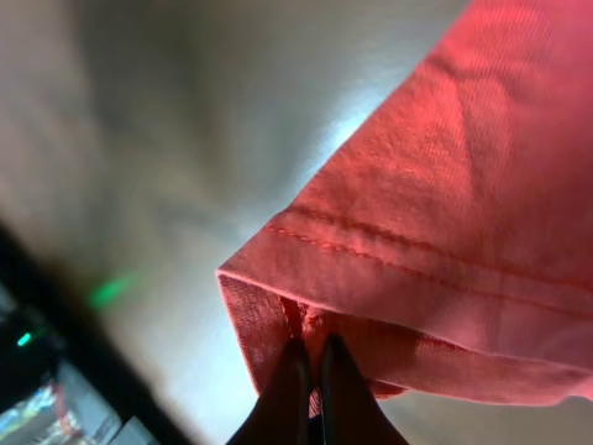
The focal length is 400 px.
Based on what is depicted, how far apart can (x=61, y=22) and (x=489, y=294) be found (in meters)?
0.26

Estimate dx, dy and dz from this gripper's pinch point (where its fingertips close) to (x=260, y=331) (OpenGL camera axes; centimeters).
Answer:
(-1.3, 0.5, -1.4)

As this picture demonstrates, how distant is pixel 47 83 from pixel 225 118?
13.8cm

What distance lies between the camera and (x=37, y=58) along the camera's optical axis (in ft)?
0.81

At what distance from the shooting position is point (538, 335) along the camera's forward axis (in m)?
0.13

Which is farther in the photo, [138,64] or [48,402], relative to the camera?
[48,402]

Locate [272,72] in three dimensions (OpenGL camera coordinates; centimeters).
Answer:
(-1.0, 6.4, -17.1)

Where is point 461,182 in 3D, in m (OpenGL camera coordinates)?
(0.054, 0.013, -0.129)

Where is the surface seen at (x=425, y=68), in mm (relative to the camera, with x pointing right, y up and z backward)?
(43, 51, -130)

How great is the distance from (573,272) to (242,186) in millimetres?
144

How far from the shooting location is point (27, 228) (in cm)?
33.3

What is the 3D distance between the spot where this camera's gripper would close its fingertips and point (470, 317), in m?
0.07

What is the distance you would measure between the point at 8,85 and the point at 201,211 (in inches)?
6.76

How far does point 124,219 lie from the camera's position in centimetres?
26.3

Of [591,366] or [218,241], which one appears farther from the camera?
[218,241]

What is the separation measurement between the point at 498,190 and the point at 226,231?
14.0cm

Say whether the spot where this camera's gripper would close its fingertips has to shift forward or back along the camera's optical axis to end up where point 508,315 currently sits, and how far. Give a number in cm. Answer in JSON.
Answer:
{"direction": "forward", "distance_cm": 3.5}

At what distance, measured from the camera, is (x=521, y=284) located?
0.13 meters

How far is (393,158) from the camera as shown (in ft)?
0.44

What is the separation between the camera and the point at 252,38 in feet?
0.56

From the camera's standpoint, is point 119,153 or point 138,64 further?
point 119,153

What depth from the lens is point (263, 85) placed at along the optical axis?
0.577ft

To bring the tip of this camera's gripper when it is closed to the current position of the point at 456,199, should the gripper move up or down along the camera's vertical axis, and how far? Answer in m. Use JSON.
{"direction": "up", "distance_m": 0.042}

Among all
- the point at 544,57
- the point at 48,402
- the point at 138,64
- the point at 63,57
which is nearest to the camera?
the point at 544,57

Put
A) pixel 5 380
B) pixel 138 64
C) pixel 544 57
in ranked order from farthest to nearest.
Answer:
pixel 5 380
pixel 138 64
pixel 544 57

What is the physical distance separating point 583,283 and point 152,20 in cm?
21.2

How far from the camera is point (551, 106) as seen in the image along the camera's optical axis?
11.9 cm
